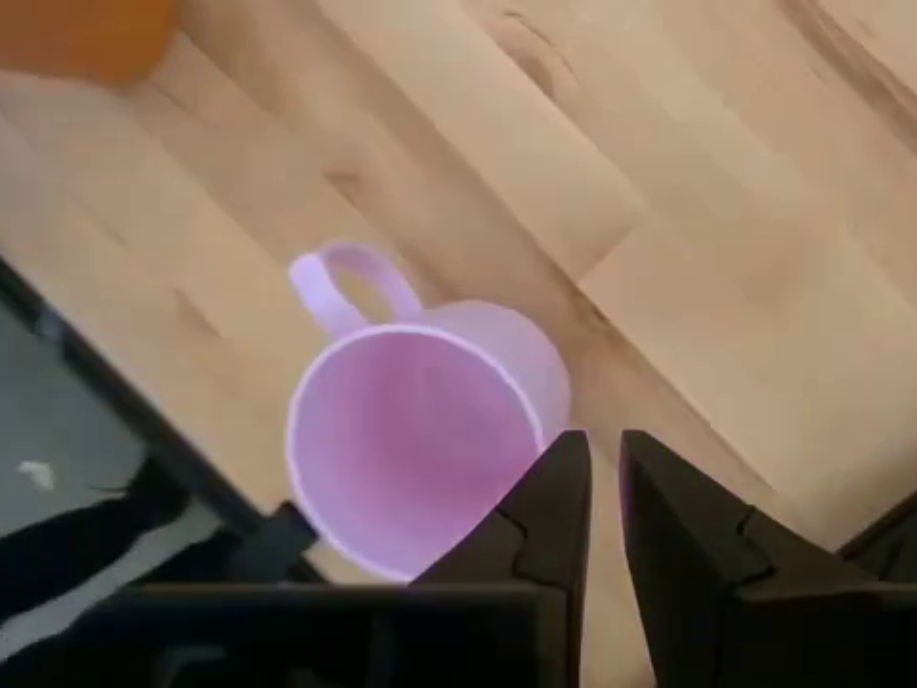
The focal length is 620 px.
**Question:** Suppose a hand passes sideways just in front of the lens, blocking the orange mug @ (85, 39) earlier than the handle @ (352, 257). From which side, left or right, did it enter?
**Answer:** Left.

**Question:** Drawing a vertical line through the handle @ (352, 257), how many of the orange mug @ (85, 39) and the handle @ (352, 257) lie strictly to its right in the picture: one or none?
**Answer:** None.

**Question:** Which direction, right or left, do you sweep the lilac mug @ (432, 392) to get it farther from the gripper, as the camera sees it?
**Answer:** Left.

